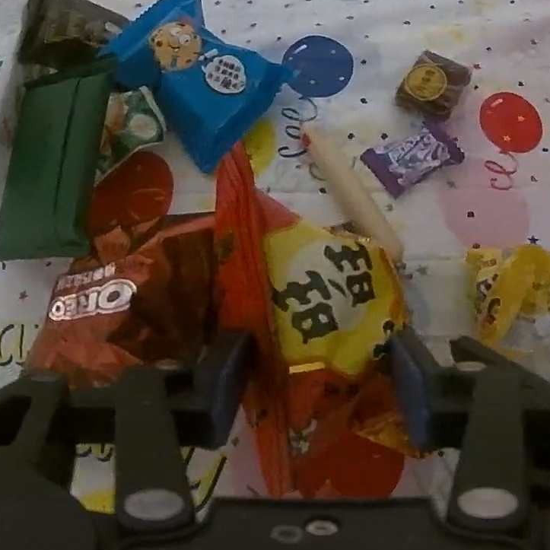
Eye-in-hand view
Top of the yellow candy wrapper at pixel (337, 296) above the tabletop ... 76 mm
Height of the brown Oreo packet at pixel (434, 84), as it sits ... 25 mm
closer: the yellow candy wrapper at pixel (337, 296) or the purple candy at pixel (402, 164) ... the yellow candy wrapper
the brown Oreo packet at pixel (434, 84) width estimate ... 29 mm
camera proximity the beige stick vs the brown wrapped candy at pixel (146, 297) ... the brown wrapped candy
